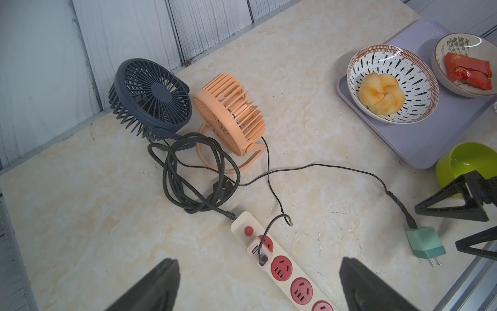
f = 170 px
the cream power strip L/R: right
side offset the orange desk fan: left 1.1 in
